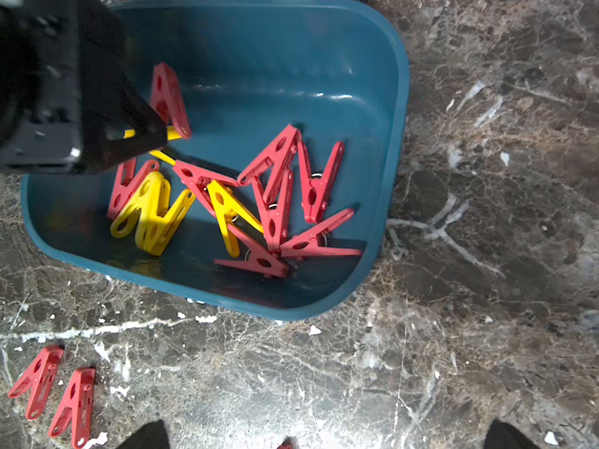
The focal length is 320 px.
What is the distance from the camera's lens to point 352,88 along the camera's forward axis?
0.766ft

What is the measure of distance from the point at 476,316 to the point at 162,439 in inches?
7.02

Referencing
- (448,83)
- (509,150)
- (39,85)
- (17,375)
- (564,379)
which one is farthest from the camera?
(17,375)

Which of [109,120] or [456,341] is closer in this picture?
[109,120]

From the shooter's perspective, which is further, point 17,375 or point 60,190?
point 17,375

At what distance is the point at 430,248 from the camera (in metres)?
0.20

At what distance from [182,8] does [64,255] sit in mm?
162

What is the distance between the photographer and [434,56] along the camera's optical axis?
0.755 ft

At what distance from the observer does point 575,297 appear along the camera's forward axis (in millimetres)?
173

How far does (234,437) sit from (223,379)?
38 millimetres

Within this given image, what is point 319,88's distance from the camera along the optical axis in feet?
0.80

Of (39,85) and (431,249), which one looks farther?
(431,249)

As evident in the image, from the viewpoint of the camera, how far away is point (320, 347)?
215 millimetres

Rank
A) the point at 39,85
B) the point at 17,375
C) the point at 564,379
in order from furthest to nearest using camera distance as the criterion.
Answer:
the point at 17,375
the point at 564,379
the point at 39,85

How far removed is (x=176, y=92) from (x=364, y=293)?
19.0 centimetres

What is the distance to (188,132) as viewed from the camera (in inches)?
9.97

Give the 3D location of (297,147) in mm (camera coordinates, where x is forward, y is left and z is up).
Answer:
(240, 1, 51)

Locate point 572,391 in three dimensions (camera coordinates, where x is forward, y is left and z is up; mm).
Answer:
(164, -156, -89)

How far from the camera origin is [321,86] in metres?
0.24

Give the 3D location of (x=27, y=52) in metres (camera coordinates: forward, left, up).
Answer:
(0.141, 0.106, 0.063)

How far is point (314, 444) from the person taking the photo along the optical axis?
203mm

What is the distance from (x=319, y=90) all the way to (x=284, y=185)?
0.238 ft
